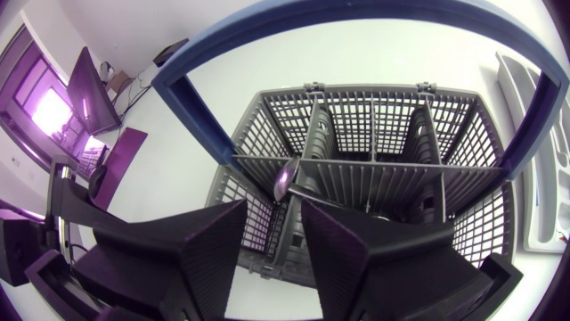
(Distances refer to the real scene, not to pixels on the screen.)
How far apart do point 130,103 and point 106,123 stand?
0.534 ft

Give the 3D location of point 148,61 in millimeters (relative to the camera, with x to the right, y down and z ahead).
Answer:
(-984, -683, 1214)

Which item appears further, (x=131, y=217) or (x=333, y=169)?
(x=131, y=217)

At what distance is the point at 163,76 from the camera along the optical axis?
8.0 centimetres

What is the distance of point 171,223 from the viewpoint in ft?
0.177

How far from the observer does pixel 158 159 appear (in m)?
0.410

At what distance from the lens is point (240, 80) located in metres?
0.457

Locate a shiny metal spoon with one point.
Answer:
[285, 182]

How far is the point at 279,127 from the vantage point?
0.220 metres

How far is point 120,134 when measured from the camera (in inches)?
24.38

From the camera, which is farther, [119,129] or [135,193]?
[119,129]

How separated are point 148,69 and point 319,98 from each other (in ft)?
4.330

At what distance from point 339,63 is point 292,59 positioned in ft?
0.381

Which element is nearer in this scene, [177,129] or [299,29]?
[177,129]

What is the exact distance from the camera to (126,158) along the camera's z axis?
0.484m

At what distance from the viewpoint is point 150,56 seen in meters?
1.153

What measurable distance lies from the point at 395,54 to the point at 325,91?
0.291m

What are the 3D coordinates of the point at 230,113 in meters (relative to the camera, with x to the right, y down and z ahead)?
(-0.093, -0.073, 0.394)
